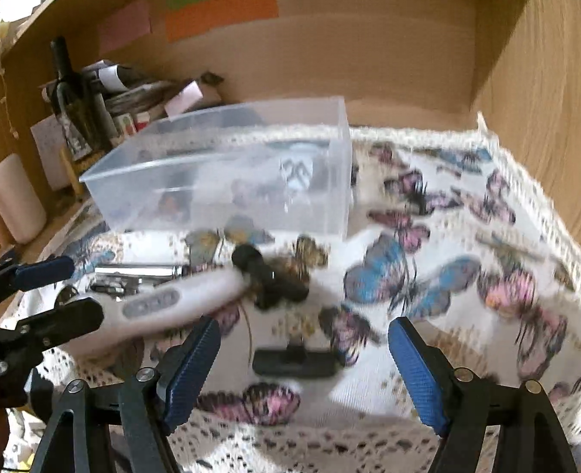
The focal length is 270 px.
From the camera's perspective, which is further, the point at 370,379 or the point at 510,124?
the point at 510,124

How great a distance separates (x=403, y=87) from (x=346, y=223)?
31.4 cm

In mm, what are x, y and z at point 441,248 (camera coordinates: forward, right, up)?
(183, 117, -8)

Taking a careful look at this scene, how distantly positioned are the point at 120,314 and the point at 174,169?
0.112 meters

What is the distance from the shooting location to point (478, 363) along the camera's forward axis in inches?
4.30

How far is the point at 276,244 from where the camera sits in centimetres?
20.4

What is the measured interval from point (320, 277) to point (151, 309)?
0.115 meters

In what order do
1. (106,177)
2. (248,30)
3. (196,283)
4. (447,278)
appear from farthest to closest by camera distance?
1. (248,30)
2. (106,177)
3. (196,283)
4. (447,278)

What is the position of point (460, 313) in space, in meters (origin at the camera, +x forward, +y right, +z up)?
(0.124, 0.097, -0.042)

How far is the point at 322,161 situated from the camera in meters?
0.166

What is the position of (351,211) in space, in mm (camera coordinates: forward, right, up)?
(227, 53, 22)

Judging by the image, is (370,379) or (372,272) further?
(372,272)

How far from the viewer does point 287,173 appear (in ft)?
0.580

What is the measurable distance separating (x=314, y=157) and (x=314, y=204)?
0.125ft

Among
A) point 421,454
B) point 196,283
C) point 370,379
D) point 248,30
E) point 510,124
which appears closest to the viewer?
point 421,454

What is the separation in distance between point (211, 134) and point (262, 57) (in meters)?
0.161

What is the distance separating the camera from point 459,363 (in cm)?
11.0

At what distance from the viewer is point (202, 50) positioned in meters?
0.361

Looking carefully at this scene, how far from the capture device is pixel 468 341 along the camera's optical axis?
0.383 feet

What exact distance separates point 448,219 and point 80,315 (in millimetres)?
281

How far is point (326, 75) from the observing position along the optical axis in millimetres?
370

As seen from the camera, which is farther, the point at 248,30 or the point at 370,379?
the point at 248,30

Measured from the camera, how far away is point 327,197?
0.185 m
